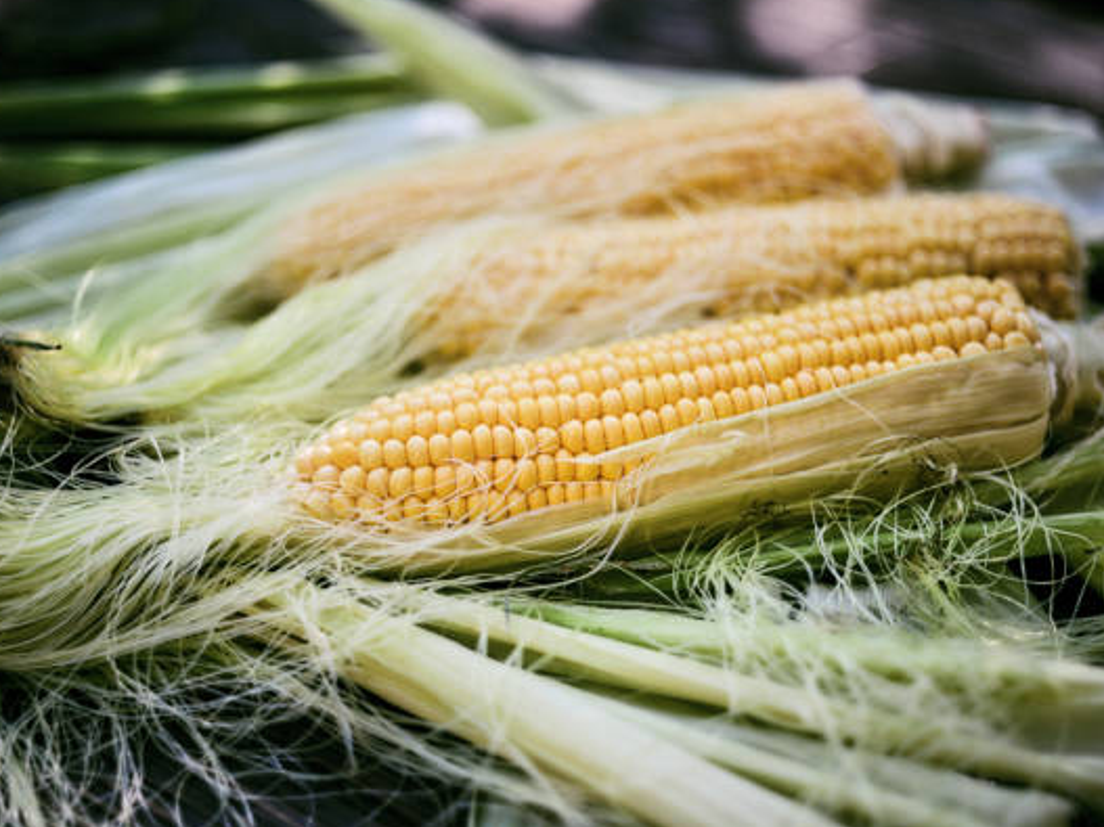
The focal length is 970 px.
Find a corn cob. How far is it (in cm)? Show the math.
Position in the image: (673, 396)
Endpoints: (302, 478), (1038, 333)
Size in pixels = √((1038 − 302)² + (478 − 333)²) = 750 px
Physical size ≈ 17.0 cm
Depth = focal length × physical size / size in pixels = 970 × 17.0 / 750 = 22.0 cm
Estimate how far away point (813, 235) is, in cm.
26.9
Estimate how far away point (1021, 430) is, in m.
0.231
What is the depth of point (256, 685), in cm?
21.3
